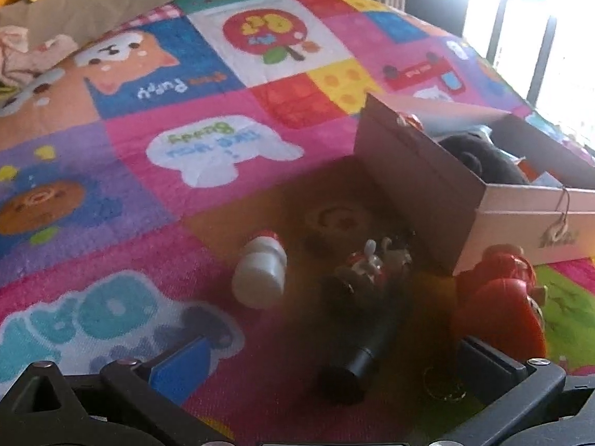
To decrease the gap between the white bottle @ x=259, y=273 and the red toy by moving only the white bottle @ x=259, y=273, do I sweep it right or left in the image?
Right
Would shifting the red toy to the right, in the camera's view, reduce its clearance from the white bottle @ x=259, y=273?
No
If a radar at the camera scanned the scene, which of the red toy or the black plush would give the longer echo delay?
The black plush
From the camera's view, does putting your hand on the right side of the black cylinder @ x=364, y=352 and pushing move the black cylinder @ x=364, y=352 toward the black plush?
No
If the two objects were actually the same size, which would look smaller in the image, the red toy or the black plush?
The black plush
If I want a cropped picture showing the black plush without the black cylinder @ x=364, y=352, should I cut from the left or right side?
Left
